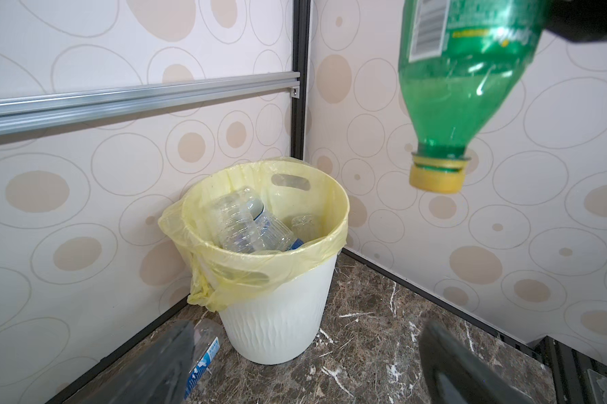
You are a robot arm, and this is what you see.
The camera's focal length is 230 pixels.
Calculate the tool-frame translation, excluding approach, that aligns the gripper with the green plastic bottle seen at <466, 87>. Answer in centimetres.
7.5 cm right, 8.5 cm up
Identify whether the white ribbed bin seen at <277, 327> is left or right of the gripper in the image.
left
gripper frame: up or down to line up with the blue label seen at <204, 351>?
down
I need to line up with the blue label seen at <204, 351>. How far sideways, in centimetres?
18.4 cm left
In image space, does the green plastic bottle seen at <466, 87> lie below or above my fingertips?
above
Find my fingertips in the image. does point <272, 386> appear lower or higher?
lower
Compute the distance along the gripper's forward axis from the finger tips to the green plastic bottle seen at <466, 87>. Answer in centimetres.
~5.4 cm
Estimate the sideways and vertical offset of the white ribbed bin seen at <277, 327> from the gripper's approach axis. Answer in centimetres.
4.6 cm left, 24.5 cm down
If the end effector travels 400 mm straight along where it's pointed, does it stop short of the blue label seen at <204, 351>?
no
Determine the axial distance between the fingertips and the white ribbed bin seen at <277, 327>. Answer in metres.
~0.183 m
